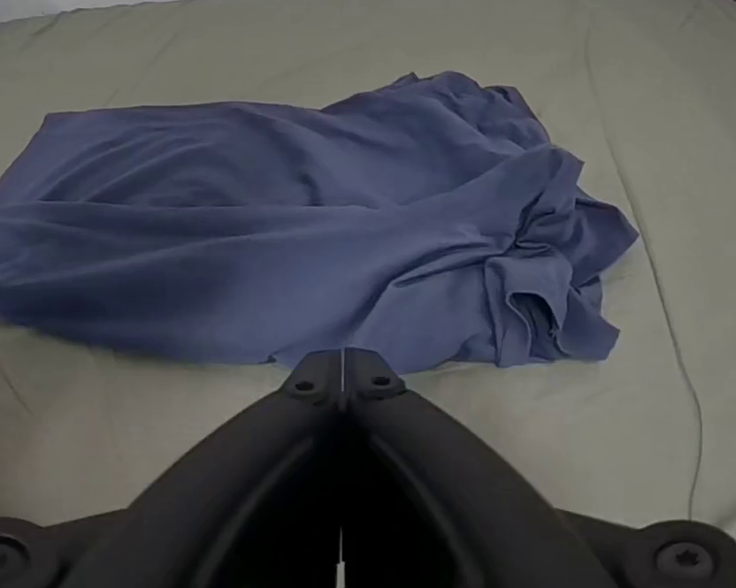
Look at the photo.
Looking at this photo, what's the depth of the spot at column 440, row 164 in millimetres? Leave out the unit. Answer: 444
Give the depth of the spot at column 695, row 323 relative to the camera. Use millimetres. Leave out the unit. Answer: 324
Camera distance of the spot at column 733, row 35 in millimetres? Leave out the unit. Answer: 595
